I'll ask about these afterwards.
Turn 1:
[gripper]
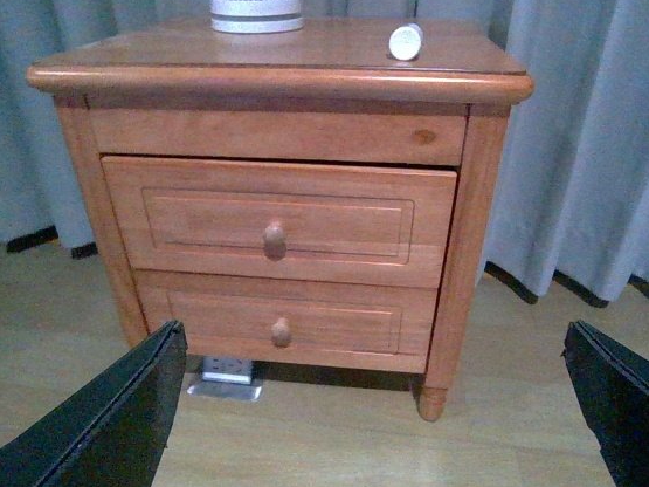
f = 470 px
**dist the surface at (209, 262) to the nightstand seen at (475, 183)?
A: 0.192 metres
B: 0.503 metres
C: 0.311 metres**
C

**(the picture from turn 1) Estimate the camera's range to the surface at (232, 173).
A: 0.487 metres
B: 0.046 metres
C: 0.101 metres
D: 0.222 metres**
A

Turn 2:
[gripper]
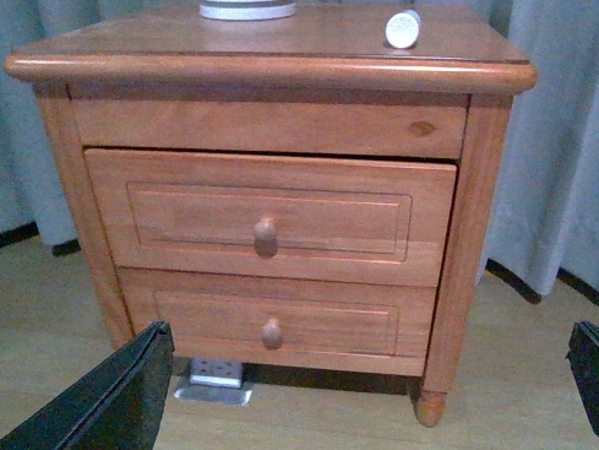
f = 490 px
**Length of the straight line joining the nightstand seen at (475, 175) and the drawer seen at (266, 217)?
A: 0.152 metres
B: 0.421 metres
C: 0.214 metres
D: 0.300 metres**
C

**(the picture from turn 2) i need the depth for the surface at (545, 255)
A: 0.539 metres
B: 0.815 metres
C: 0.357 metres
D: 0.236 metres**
B

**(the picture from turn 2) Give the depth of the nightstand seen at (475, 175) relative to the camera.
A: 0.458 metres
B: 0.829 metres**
A

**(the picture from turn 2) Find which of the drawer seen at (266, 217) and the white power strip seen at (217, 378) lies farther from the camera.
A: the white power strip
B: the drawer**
A

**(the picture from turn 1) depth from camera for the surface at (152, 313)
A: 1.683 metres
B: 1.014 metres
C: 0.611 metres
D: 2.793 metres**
C

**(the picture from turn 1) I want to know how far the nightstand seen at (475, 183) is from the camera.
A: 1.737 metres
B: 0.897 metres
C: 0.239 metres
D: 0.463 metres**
D

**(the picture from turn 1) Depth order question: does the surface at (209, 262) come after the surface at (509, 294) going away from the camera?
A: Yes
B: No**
B

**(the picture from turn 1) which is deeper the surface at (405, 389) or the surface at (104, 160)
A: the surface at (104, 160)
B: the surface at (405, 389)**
B

